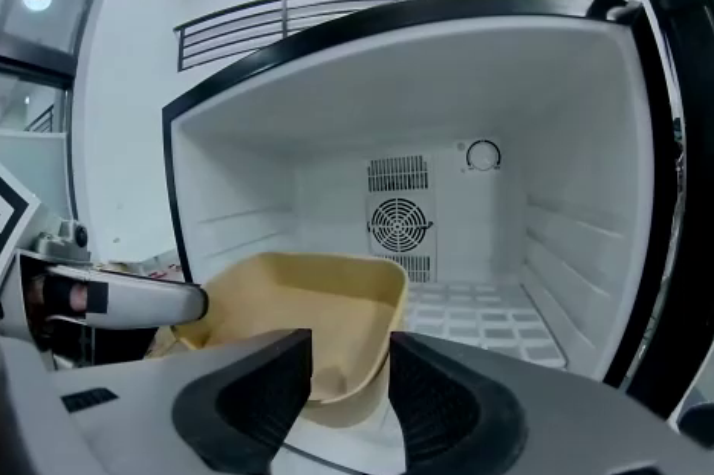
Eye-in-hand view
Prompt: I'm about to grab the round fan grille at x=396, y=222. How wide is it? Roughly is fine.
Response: About 8 cm, judging by the image.

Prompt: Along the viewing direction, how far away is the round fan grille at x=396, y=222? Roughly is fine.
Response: Roughly 33 cm.

